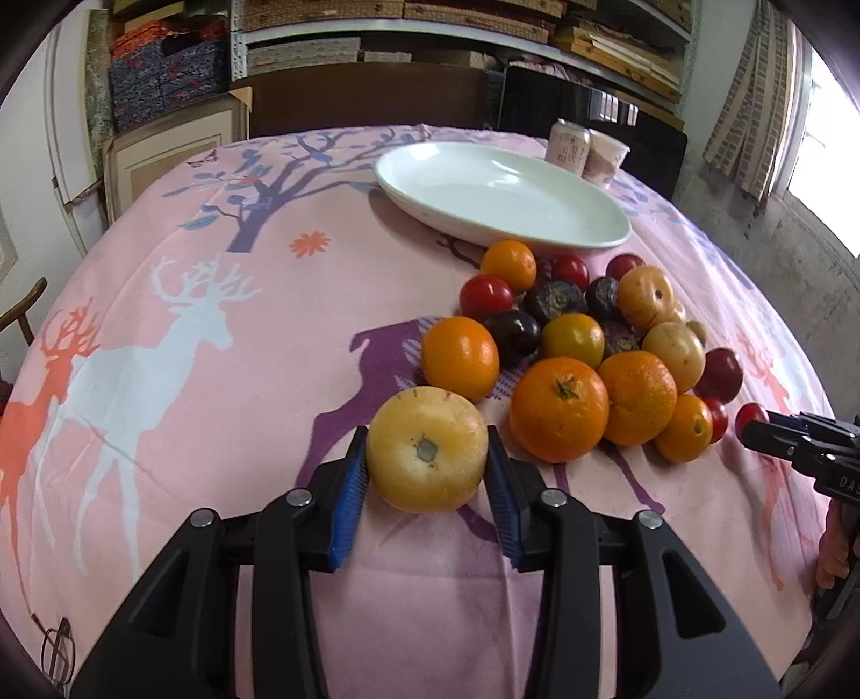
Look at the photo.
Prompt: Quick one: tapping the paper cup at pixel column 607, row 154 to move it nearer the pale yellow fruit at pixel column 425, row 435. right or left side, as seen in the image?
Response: right

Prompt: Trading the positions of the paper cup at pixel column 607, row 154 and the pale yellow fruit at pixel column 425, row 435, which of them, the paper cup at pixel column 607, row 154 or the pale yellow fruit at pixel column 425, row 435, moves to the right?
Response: the pale yellow fruit

